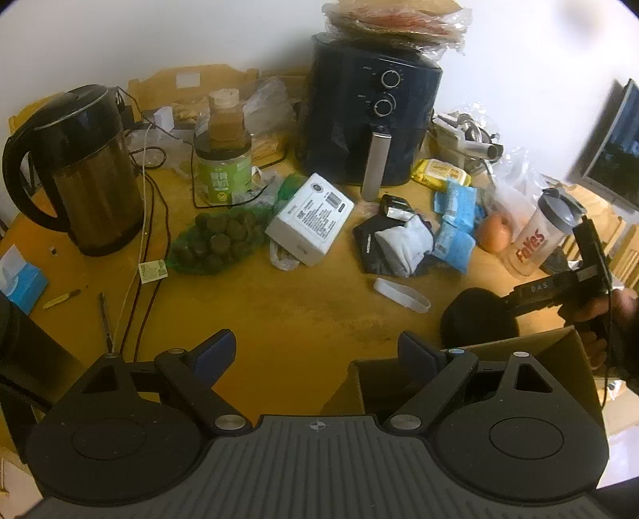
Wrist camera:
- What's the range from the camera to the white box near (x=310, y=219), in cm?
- About 40.8 centimetres from the camera.
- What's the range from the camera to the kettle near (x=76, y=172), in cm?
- About 28.3 centimetres from the camera.
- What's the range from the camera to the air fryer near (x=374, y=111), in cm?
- About 42.7 centimetres from the camera.
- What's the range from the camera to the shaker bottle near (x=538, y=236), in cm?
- About 40.2 centimetres from the camera.
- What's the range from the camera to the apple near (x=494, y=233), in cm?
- About 47.8 centimetres from the camera.
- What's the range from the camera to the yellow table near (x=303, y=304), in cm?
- About 39.3 centimetres from the camera.
